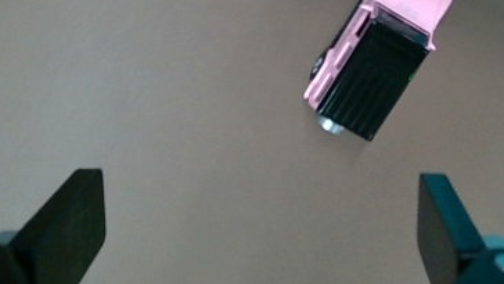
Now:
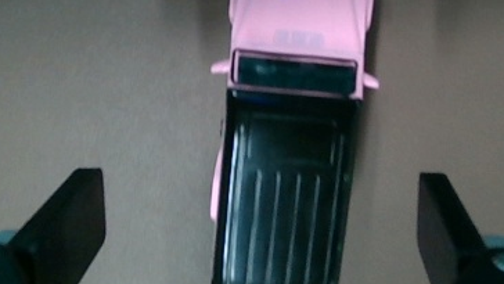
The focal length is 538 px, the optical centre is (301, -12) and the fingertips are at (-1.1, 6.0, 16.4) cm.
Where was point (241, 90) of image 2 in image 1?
[378, 22]
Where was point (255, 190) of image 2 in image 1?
[361, 70]
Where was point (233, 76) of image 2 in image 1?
[375, 14]
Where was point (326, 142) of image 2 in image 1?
[404, 62]
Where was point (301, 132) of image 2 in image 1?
[394, 53]
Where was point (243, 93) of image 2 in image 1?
[378, 24]
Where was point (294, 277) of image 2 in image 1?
[357, 123]
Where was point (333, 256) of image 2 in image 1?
[379, 122]
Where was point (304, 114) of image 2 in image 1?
[401, 46]
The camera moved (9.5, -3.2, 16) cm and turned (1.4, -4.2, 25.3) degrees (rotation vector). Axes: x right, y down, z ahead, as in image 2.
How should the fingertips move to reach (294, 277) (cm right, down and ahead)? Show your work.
In image 1: (357, 123)
Lens distortion: small
With the camera's turn undone = (357, 123) rotated by (-1.4, 4.2, -25.3) degrees = (453, 92)
Disparity in y = 92 − 277 = -185 px
Pixels from centre = 92 − (-12) = 104 px
Depth = (focal length × move down − pixels from centre × move ahead) / disparity = (538 × (-3.2) − 104 × 16) / (-185) = (-1721.6 − 1664) / (-185) = -3385.6 / (-185) = 18.3 cm
Right of the camera = (x − centre x) × depth / focal length = (294 − 301) × 18.3 / 538 = -0.2 cm
Down from the camera = (y − centre y) × depth / focal length = (277 − (-12)) × 18.3 / 538 = 9.8 cm
From the fingertips = (right, down, depth) − fingertips = (-0.2, 9.8, 18.3) − (-1.1, 6.0, 16.4) = (0.9, 3.8, 1.9) cm
Between the fingers? no
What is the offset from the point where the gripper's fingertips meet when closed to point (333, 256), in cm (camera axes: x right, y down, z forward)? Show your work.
In image 1: (379, 122)
Lens distortion: small
With the camera's turn undone = (379, 122) rotated by (-1.4, 4.2, -25.3) degrees = (473, 82)
Disparity in y = 82 − 256 = -174 px
Pixels from centre = 82 − (-12) = 94 px
Depth = (focal length × move down − pixels from centre × move ahead) / disparity = (538 × (-3.2) − 94 × 16) / (-174) = (-1721.6 − 1504) / (-174) = -3225.6 / (-174) = 18.5 cm
Right of the camera = (x − centre x) × depth / focal length = (333 − 301) × 18.5 / 538 = 1.1 cm
Down from the camera = (y − centre y) × depth / focal length = (256 − (-12)) × 18.5 / 538 = 9.2 cm
From the fingertips = (right, down, depth) − fingertips = (1.1, 9.2, 18.5) − (-1.1, 6.0, 16.4) = (2.2, 3.2, 2.1) cm
Between the fingers? no
